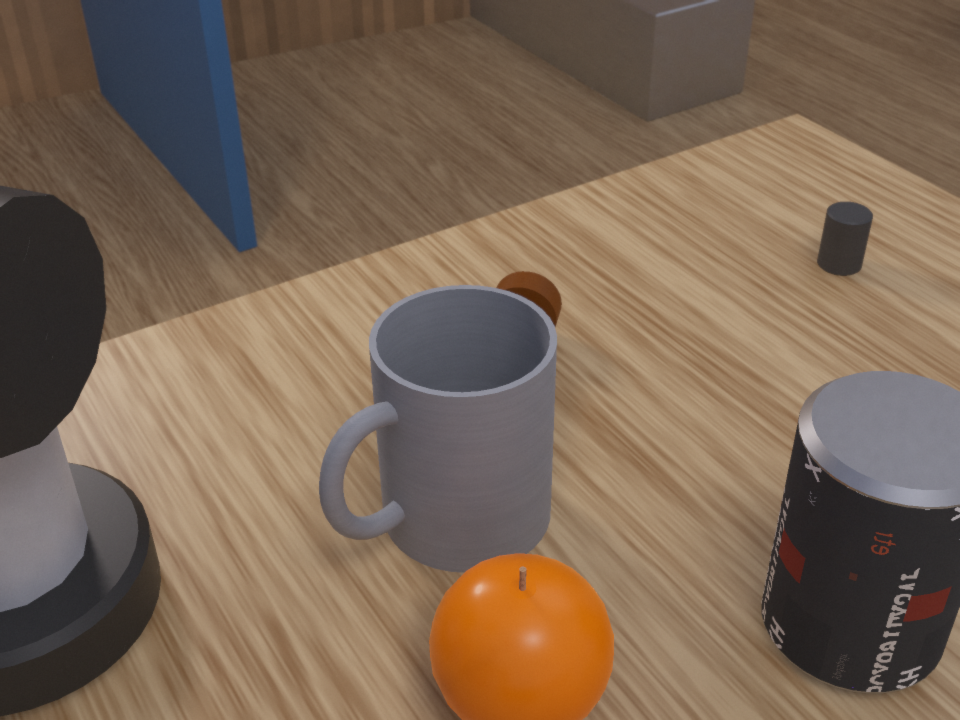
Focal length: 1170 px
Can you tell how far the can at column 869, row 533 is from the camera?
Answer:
Maybe 41.2 cm.
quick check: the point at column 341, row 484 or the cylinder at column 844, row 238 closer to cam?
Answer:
The nearer one is the point at column 341, row 484.
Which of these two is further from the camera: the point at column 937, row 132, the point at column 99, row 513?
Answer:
My answer is the point at column 937, row 132.
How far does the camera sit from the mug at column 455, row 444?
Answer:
Looks like 47.2 cm.
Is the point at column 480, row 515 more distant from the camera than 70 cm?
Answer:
No.
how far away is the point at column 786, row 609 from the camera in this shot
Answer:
Looks like 46.3 cm.
